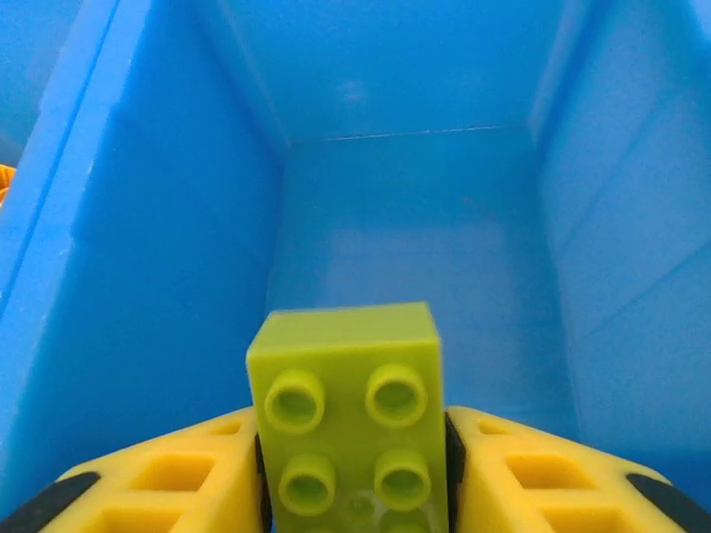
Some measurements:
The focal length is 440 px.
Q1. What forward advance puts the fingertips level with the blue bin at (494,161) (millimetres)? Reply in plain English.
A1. Projected onto the approach axis, the distance from the fingertips to the blue bin at (494,161) comes to 140 millimetres.

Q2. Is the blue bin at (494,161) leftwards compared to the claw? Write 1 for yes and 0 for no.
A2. 0

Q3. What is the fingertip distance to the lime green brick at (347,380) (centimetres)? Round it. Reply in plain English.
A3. The lime green brick at (347,380) lies roughly 3 centimetres from the fingertips.

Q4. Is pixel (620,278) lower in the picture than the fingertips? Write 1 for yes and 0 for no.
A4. 0.

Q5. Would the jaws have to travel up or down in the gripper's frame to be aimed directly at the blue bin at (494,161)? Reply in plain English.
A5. In the tool frame, pointing straight at the blue bin at (494,161) requires the gripper to move up.

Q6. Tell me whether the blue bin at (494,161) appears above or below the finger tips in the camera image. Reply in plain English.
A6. The blue bin at (494,161) appears above the finger tips in the camera image.

